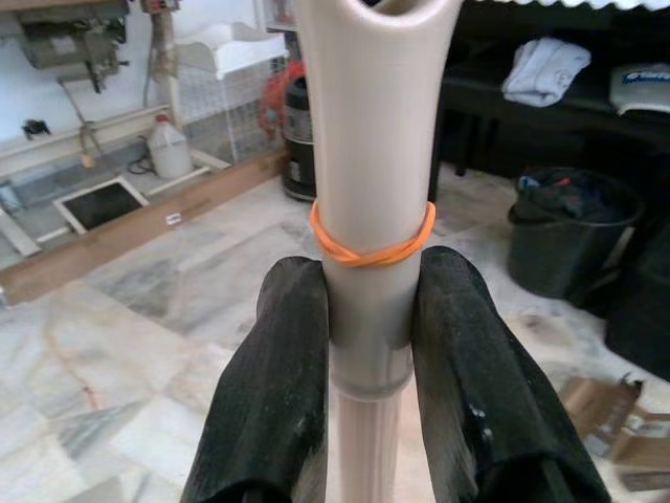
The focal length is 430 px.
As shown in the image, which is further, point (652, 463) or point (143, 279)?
point (143, 279)

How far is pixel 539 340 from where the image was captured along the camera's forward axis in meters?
1.014

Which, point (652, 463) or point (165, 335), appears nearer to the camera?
point (652, 463)

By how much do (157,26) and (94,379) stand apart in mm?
1150

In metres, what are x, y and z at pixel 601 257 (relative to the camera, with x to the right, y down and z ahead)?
(0.625, 0.018, 1.016)

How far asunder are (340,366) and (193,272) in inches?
48.87

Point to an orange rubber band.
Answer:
(371,259)

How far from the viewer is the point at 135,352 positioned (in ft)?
3.418

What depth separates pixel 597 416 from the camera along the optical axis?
84.0cm

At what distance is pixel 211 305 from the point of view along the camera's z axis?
3.784 ft

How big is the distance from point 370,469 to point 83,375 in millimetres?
1085

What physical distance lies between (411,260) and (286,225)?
1356mm

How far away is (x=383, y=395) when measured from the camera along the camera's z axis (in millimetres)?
105

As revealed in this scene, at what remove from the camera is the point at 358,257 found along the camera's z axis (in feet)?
0.249

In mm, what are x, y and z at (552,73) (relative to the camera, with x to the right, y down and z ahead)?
(527, -436, 1055)

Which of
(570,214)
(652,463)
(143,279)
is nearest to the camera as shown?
(652,463)

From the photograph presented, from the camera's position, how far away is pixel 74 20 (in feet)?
4.159

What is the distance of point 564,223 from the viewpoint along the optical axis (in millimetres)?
958
